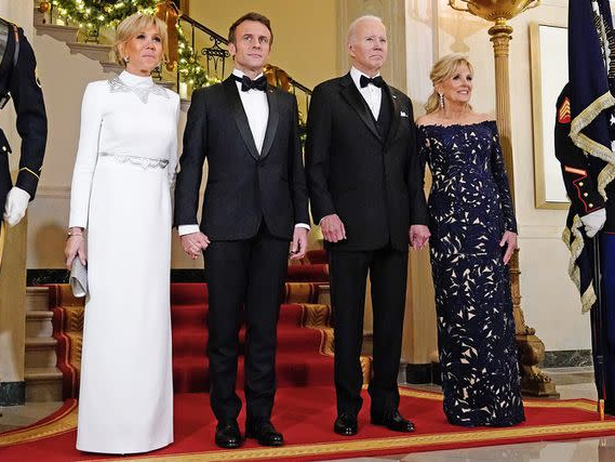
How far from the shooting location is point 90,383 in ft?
9.65

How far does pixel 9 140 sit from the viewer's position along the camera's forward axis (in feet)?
14.3

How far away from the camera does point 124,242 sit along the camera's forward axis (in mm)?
2989

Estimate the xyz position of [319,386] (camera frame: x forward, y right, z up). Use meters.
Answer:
(4.83, 0.08, -1.01)

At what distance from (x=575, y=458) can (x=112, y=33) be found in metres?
6.85

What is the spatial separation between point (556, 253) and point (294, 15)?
5.98 metres

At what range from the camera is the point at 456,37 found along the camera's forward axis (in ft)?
18.0

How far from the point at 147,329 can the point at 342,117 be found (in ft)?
4.18

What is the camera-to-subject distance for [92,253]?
9.84 ft

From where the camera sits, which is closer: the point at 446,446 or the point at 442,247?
the point at 446,446

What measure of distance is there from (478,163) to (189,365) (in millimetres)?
2186

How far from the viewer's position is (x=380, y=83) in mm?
3478

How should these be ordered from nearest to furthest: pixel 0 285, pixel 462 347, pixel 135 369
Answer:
pixel 135 369
pixel 462 347
pixel 0 285

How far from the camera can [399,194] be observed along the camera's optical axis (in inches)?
134

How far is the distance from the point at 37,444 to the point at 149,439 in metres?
0.58

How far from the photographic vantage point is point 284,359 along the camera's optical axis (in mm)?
4908

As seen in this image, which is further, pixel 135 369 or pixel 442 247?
pixel 442 247

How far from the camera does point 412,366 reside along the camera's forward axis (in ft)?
16.9

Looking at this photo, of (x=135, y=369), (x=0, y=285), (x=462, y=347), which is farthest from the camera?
(x=0, y=285)

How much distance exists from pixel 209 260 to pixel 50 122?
3.68 metres

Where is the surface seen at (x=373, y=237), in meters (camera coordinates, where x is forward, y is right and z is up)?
(3.29, 0.29, -0.03)

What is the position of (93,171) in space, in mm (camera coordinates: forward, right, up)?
(3040, -881, 245)

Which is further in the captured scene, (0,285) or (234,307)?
(0,285)
